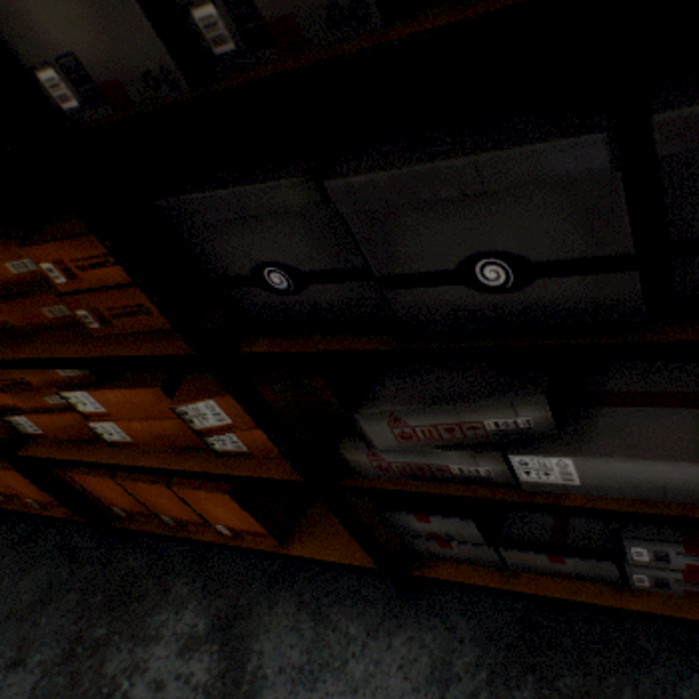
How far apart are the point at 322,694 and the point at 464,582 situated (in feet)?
1.60

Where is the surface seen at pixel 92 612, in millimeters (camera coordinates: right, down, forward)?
(-850, 903, 2271)

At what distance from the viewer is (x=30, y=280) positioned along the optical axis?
1.51m

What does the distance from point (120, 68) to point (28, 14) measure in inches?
4.5

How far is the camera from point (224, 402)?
146 cm

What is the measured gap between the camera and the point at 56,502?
8.14 ft

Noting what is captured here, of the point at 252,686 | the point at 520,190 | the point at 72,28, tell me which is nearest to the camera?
the point at 520,190

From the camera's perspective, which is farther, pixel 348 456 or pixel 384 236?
pixel 348 456

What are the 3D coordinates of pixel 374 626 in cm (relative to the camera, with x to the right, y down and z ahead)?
(8, 77, 172)

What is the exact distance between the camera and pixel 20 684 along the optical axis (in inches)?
85.9

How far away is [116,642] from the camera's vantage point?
212 cm

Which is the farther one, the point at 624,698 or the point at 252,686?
the point at 252,686

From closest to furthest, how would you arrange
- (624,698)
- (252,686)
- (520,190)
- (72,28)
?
1. (520,190)
2. (72,28)
3. (624,698)
4. (252,686)

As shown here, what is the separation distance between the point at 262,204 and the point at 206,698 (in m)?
1.49

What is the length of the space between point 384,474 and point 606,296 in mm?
718

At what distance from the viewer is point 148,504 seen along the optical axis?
213cm

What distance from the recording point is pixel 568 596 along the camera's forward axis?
1409mm

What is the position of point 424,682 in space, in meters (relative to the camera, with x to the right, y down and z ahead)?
(0.19, 0.84, 1.54)

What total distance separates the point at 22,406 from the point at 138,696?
36.0 inches

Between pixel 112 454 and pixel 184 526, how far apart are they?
40 centimetres

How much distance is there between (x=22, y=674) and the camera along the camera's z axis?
2.21m

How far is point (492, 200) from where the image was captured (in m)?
0.75

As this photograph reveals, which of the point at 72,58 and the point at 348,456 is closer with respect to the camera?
the point at 72,58
